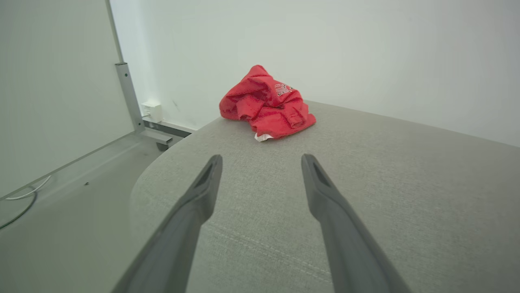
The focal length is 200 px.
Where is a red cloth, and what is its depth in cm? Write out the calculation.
Pixel: (262, 102)
Opposite edges: (234, 86), (300, 130)
Span in the image = sqrt((300 - 234)^2 + (130 - 86)^2) = 79 px
Physical span: about 15.2 cm
Distance from the camera = focal length * physical span / span in the image = 200 * 15.2 / 79 = 38.5 cm
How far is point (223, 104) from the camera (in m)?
0.409
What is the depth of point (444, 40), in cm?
50.5
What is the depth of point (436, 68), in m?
0.539
